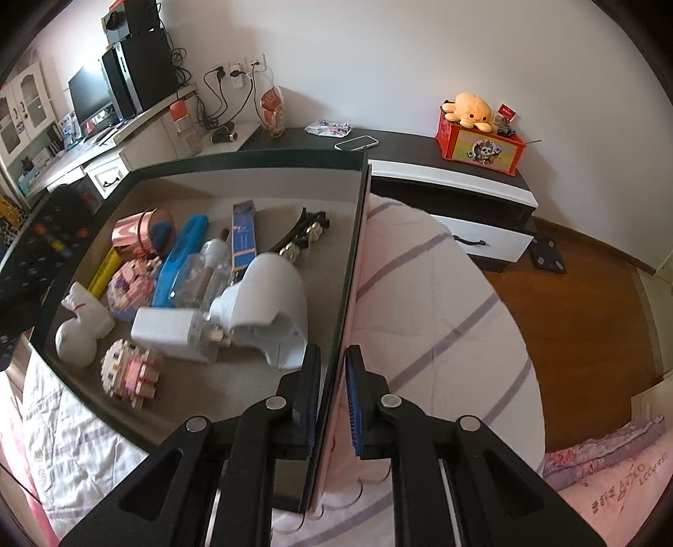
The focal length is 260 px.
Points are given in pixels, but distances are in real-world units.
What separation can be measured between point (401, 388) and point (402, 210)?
0.16m

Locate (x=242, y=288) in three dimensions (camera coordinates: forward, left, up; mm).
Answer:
(126, 45, 0)

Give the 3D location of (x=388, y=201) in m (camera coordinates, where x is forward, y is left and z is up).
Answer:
(0.234, -0.055, 0.083)

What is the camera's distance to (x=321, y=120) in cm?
96.5

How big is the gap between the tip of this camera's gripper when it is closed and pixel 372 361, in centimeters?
3.5

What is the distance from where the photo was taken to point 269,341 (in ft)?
0.48

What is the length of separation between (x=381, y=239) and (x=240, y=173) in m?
0.14

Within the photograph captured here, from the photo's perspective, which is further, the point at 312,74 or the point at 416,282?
the point at 312,74

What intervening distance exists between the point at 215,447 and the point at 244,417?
0.01m

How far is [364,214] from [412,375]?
0.11 m

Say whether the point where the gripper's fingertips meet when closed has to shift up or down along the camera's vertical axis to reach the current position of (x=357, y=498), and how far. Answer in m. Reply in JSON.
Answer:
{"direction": "down", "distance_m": 0.081}

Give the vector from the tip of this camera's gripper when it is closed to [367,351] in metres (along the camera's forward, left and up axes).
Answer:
(0.027, -0.022, -0.002)

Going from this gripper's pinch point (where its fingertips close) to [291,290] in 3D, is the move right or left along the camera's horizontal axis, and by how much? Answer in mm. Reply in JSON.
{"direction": "left", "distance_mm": 22}

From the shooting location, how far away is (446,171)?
2.546 ft

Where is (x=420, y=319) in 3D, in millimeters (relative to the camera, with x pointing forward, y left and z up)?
(165, -59, -21)

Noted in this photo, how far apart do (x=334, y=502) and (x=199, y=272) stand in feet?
0.57

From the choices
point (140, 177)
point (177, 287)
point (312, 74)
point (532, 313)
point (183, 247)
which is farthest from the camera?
point (532, 313)

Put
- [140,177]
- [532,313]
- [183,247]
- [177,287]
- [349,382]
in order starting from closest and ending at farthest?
[349,382], [177,287], [183,247], [140,177], [532,313]

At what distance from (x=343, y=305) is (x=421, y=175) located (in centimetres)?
80.1

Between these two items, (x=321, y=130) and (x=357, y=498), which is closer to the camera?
(x=357, y=498)

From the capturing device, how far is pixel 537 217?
3.628 ft

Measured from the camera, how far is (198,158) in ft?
0.68

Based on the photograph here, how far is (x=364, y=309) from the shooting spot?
172 mm

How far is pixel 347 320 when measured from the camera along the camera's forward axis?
0.396 ft

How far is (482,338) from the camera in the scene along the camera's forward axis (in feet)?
0.51

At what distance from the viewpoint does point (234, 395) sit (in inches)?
5.64

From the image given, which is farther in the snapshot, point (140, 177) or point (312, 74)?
point (312, 74)
